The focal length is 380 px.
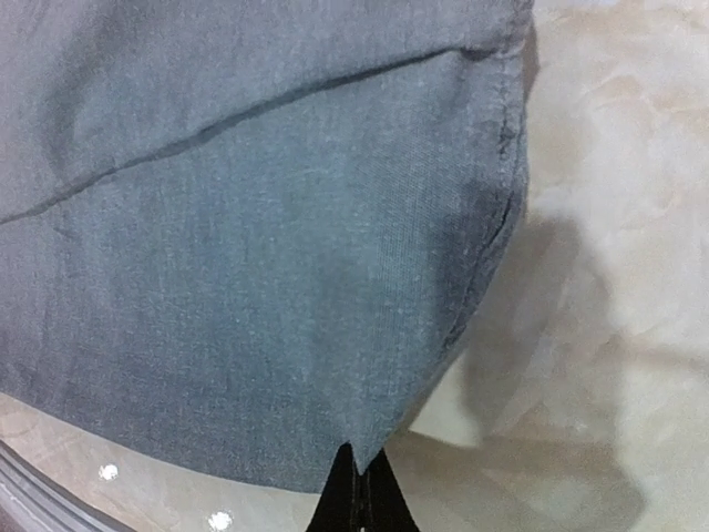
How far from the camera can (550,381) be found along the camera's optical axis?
91mm

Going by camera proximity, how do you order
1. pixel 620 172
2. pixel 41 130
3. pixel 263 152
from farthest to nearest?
pixel 41 130 → pixel 263 152 → pixel 620 172

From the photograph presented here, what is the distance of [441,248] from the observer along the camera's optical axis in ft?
0.307

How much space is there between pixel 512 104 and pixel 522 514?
0.124 meters

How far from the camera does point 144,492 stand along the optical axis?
0.467 ft

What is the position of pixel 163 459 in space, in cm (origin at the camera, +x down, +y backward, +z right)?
(8.4, -13.3, -8.3)

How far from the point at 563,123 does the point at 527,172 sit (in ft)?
0.056

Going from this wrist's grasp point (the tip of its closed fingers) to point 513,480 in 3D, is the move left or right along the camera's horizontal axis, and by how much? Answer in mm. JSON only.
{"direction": "right", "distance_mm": 47}

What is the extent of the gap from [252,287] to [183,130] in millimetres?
56

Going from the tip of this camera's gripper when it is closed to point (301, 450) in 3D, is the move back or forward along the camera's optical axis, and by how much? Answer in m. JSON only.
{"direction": "forward", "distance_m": 0.020}

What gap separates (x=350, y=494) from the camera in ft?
0.222

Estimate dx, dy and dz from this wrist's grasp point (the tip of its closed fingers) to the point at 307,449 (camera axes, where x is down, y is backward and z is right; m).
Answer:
(0.007, -0.019, -0.017)

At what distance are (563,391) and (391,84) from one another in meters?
0.095

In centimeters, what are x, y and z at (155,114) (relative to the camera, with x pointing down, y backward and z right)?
(-5.2, -11.1, -6.9)

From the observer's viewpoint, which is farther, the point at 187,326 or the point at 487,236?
the point at 187,326

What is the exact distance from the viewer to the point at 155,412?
128 millimetres

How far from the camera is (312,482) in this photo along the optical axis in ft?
0.373

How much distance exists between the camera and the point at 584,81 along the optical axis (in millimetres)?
80

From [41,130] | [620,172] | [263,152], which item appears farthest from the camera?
[41,130]

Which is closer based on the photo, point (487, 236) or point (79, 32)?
point (487, 236)

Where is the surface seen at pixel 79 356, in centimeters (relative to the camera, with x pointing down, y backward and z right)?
(4.2, -13.8, -12.7)

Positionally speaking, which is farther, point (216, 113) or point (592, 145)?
point (216, 113)

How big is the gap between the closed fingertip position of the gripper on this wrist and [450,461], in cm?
2.9

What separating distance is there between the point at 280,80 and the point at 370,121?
2.9 cm

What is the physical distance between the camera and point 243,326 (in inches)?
4.39

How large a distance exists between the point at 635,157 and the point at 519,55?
4.1 cm

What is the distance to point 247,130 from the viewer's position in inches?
4.04
